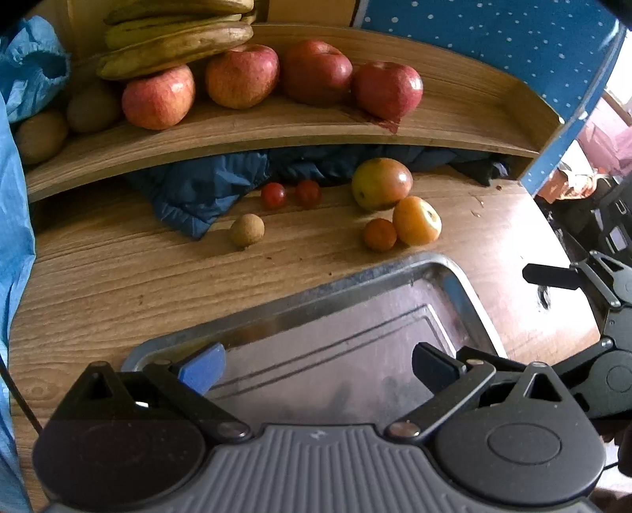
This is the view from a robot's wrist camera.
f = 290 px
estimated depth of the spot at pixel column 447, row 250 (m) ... 0.28
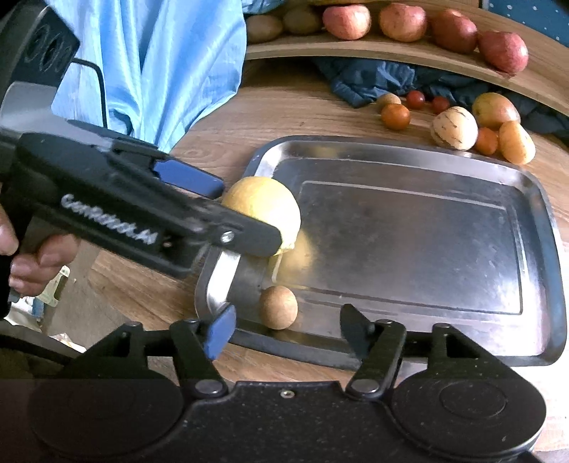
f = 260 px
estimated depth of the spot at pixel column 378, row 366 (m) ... 0.06
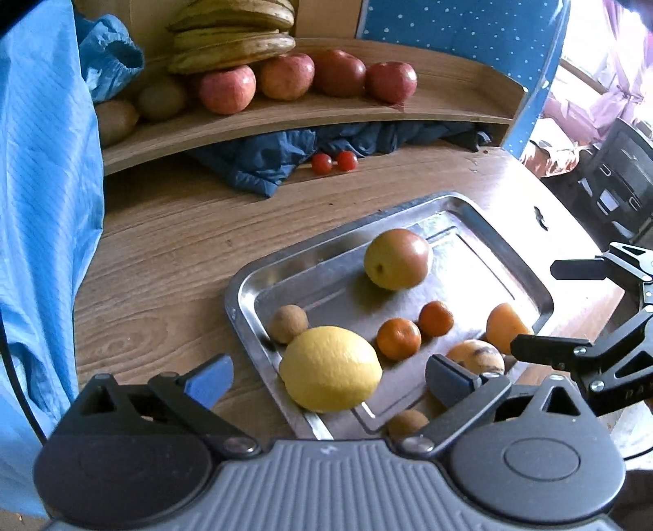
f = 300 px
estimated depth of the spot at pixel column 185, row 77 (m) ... 0.24
